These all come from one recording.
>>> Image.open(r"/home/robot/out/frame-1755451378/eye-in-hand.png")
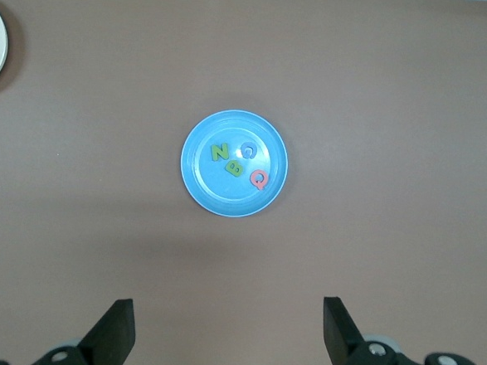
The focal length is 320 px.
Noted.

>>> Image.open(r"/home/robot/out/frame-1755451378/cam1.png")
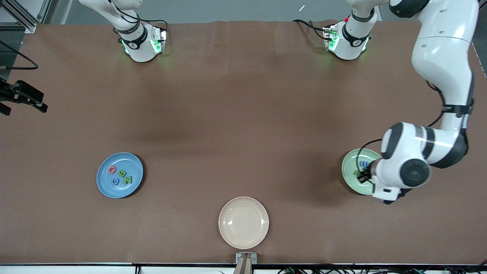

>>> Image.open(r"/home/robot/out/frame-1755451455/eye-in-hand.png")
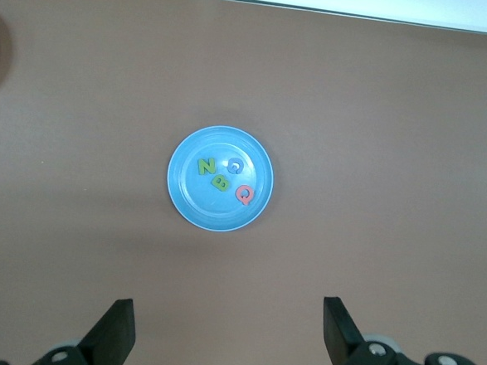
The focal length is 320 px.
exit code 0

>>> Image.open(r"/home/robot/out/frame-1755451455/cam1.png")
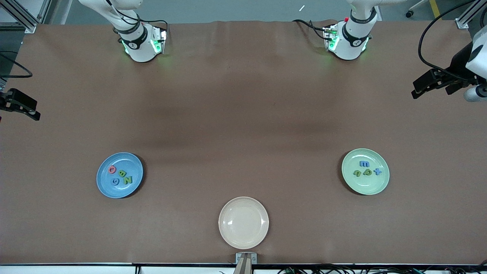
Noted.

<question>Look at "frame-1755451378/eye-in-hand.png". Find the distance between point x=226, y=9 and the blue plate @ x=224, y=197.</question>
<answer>~35.8 cm</answer>
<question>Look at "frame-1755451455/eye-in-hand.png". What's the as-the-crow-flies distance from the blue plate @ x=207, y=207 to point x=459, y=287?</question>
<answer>~53.9 cm</answer>
